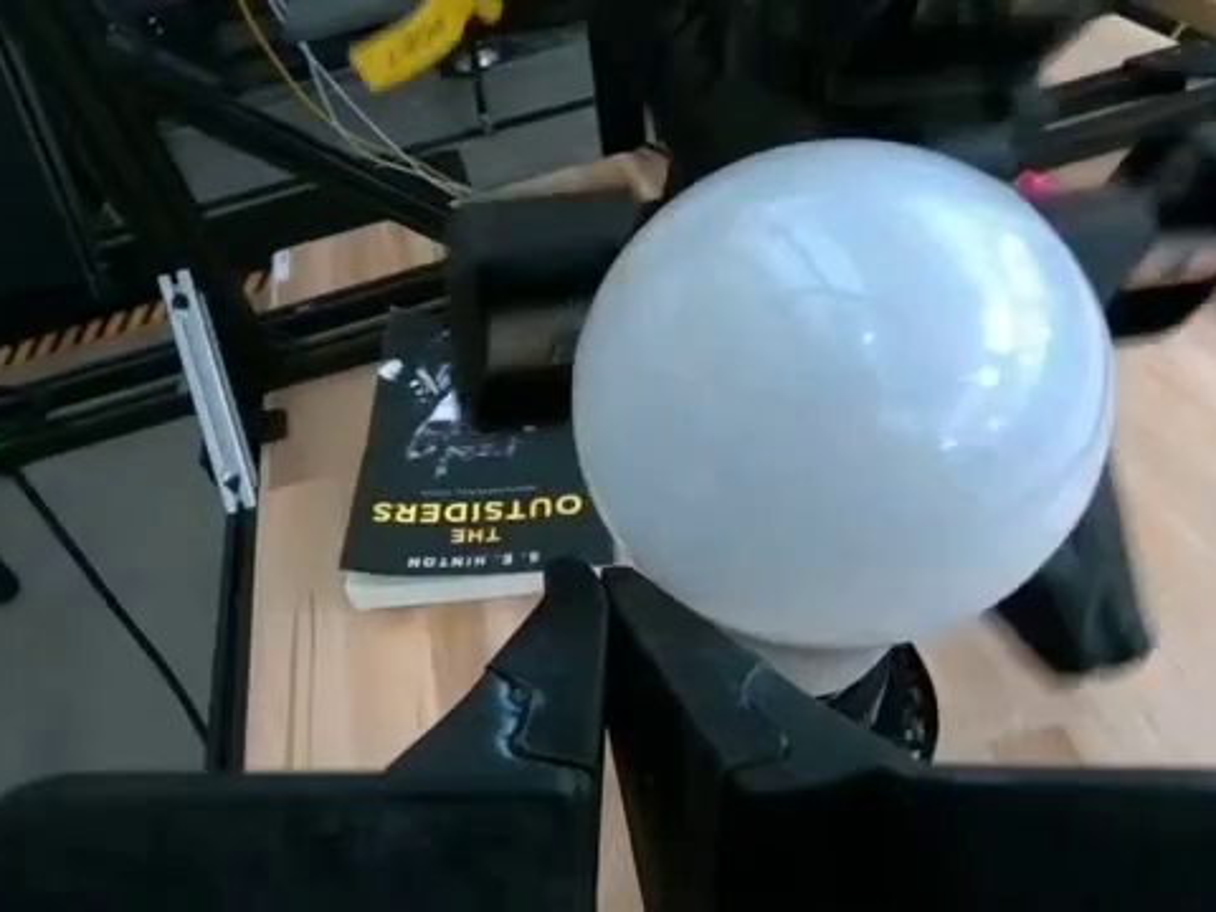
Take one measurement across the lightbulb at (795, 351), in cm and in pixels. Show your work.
Real size ≈ 5.9 cm
Endpoints: (659, 215), (1025, 580)
Size in pixels = sqrt((1025 - 659)^2 + (580 - 215)^2) = 517 px
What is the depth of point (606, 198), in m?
0.143
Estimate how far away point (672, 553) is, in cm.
9.6
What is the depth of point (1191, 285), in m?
0.188
